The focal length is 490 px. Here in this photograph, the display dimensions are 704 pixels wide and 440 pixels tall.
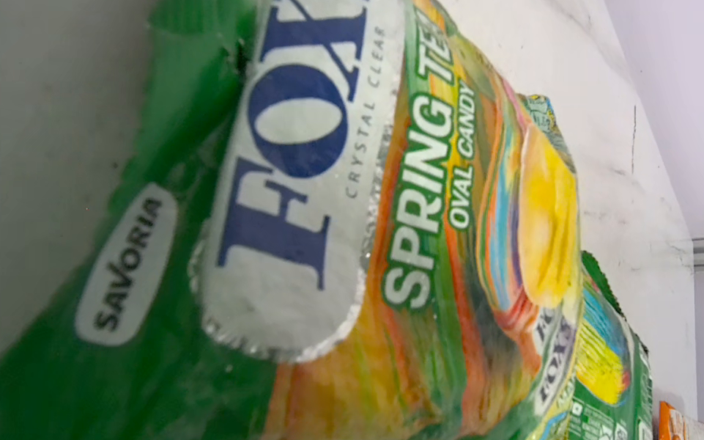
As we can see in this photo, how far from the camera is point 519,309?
11.5 centimetres

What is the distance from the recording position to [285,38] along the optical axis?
0.10 m

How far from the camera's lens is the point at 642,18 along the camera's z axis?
38.8cm

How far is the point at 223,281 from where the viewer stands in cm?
8.0

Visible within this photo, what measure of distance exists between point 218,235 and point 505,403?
0.247 feet

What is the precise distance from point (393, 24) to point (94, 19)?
0.188ft

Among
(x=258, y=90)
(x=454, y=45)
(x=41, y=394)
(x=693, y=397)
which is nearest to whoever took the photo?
(x=41, y=394)

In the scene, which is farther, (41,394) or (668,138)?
(668,138)

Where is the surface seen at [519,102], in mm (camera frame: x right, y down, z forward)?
(50, -33, 139)

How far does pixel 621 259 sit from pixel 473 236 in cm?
27.3

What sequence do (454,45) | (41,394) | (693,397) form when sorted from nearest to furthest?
(41,394) → (454,45) → (693,397)

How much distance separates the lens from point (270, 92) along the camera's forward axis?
0.09 metres

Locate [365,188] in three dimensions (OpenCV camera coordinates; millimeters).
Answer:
(3, -6, 99)

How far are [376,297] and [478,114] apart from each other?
52mm

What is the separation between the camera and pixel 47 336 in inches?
2.90

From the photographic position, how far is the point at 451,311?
10.3 cm

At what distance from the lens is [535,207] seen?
0.12 metres

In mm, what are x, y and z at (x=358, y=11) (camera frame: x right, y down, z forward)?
(2, -42, 108)

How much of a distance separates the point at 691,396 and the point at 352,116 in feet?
1.76

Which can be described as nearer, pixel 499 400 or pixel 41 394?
pixel 41 394

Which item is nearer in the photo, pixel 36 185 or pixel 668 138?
pixel 36 185

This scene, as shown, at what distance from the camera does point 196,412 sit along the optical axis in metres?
0.08

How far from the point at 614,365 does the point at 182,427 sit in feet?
0.55
